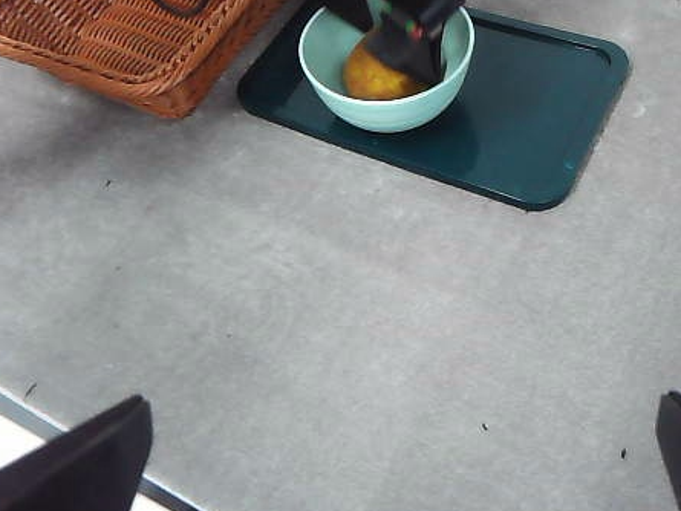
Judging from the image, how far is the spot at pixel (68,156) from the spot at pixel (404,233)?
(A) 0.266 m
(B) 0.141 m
A

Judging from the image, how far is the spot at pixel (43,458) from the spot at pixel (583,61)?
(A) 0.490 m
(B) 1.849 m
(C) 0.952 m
A

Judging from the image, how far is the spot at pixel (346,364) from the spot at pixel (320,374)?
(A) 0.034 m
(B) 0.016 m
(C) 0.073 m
B

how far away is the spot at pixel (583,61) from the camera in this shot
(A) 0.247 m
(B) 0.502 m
B

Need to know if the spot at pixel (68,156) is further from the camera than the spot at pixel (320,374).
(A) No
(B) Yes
B

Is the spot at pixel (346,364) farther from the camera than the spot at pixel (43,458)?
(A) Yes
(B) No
A

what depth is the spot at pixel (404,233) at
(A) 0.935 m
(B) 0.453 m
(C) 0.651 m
B

